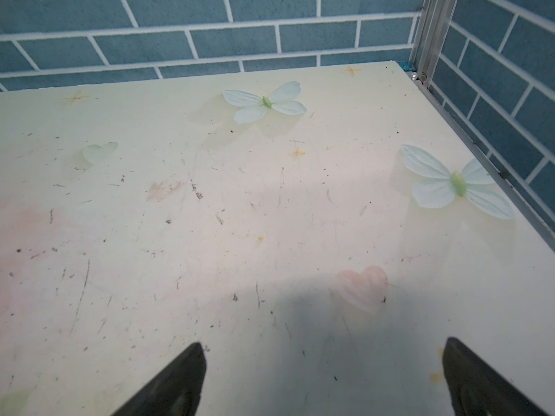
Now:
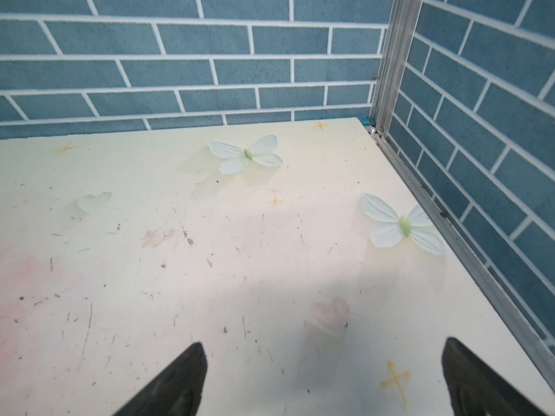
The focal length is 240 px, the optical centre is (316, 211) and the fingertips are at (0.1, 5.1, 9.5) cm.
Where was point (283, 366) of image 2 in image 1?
[305, 345]
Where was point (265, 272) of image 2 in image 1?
[284, 233]
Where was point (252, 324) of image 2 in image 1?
[268, 292]
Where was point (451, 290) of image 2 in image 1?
[523, 263]
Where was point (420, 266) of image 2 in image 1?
[480, 232]
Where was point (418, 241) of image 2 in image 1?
[476, 202]
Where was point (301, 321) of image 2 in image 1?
[327, 292]
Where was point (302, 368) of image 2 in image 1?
[328, 349]
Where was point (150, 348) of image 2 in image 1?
[149, 313]
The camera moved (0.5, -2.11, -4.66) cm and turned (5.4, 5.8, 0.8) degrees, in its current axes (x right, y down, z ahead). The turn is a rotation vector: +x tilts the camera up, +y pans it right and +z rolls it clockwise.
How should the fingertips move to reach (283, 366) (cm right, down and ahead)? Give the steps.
In image 1: (305, 345)
Lens distortion: small, but non-square pixels can throw off triangulation
Estimated depth ~ 18.6 cm
Right of the camera ~ -2.6 cm
Down from the camera ~ 11.2 cm
From the fingertips = (right, down, depth) - fingertips = (-2.6, 11.2, 18.6) - (0.1, 5.1, 9.5) = (-2.7, 6.1, 9.1) cm
Between the fingers? no
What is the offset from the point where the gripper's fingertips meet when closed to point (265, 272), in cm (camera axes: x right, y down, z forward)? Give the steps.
In image 1: (284, 233)
Lens distortion: small, but non-square pixels can throw off triangulation
Estimated depth ~ 23.6 cm
Right of the camera ~ -5.0 cm
Down from the camera ~ 5.6 cm
From the fingertips = (right, down, depth) - fingertips = (-5.0, 5.6, 23.6) - (0.1, 5.1, 9.5) = (-5.1, 0.5, 14.1) cm
Between the fingers? no
